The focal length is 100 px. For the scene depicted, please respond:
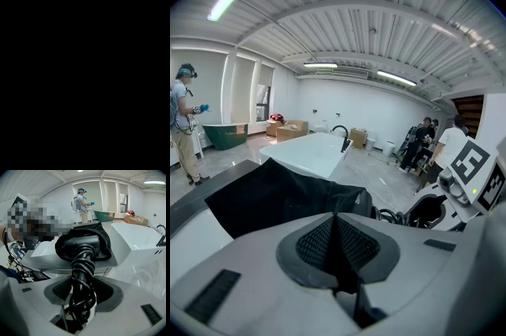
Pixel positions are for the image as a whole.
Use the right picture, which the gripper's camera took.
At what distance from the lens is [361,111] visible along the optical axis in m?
3.733

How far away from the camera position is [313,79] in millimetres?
3491

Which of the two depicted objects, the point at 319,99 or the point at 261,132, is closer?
the point at 261,132

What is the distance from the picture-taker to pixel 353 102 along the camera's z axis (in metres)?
3.630

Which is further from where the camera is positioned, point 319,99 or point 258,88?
point 319,99

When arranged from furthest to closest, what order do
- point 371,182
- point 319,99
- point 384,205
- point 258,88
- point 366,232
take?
point 319,99 > point 258,88 > point 371,182 > point 384,205 > point 366,232

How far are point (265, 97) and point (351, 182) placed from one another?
14.652 feet

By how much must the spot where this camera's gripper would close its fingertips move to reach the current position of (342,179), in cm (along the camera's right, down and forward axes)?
(8.5, 15.6, 166.5)

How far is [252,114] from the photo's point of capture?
8.140 feet

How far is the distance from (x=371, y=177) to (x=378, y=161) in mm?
1206

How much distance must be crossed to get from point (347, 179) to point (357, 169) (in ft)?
1.760

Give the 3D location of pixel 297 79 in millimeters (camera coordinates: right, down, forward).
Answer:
(-1870, -4098, 3436)

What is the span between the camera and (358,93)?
3.442 m

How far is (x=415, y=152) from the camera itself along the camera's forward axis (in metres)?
2.286

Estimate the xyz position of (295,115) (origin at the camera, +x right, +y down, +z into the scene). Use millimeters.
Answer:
(-2121, -2628, 4313)

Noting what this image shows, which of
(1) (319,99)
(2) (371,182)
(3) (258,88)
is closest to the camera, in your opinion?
(2) (371,182)

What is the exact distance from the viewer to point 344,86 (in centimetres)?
342.5

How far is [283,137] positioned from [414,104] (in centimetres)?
503.6

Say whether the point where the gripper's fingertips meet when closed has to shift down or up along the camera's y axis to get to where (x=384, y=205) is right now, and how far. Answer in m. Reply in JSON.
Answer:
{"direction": "down", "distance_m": 0.499}

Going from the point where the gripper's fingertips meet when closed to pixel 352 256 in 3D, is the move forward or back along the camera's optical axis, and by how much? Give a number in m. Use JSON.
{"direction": "back", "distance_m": 0.035}

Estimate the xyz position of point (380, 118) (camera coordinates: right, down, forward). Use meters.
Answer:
(1.786, -2.038, 3.663)

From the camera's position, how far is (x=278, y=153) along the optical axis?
0.825 metres

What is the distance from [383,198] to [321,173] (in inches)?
48.30

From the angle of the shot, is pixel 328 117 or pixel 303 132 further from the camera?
pixel 328 117

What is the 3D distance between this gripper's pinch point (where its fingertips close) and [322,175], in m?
0.587

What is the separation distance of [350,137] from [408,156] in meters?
2.142

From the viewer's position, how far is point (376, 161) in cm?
294.5
